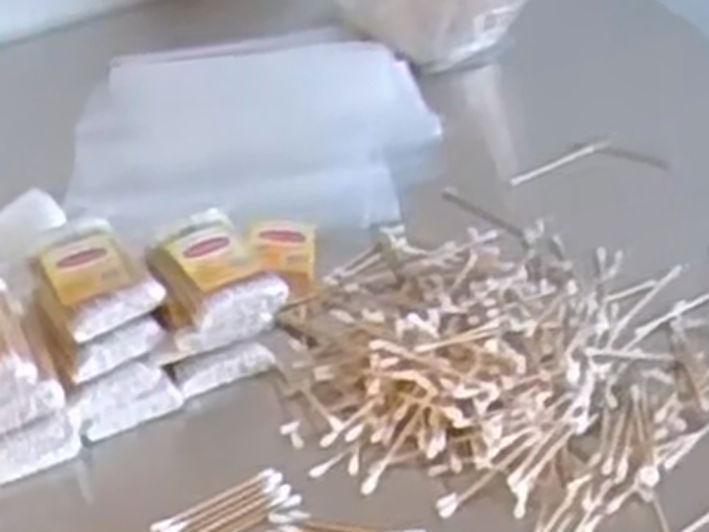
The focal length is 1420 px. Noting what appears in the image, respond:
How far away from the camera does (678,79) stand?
64.05 inches

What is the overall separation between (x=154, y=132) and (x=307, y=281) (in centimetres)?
15.8

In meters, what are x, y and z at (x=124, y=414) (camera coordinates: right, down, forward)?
(-0.123, 0.080, 0.758)

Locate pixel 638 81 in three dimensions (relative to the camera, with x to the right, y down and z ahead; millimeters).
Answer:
(327, -213, 1666)

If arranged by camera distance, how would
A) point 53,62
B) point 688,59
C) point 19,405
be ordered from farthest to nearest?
point 688,59 > point 53,62 > point 19,405

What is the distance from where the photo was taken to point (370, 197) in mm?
879

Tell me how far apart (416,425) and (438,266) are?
120 millimetres

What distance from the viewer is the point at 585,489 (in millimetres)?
740

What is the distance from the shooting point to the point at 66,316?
743mm

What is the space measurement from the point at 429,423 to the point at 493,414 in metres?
0.03

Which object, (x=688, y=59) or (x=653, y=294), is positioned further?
(x=688, y=59)

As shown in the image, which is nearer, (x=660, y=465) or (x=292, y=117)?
(x=660, y=465)

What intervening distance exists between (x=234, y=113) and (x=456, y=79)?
0.20 meters

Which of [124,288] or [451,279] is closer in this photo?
[124,288]

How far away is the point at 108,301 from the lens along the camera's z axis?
743mm

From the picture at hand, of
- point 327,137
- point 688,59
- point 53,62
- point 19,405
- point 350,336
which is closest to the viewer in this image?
point 19,405

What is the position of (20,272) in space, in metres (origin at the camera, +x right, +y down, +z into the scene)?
(-0.180, 0.003, 0.761)

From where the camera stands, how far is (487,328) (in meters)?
0.78

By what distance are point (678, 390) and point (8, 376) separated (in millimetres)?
359

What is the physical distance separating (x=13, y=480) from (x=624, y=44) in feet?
3.67

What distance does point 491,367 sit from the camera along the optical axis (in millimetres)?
760

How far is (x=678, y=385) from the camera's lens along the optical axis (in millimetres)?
786

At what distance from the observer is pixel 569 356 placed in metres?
0.78
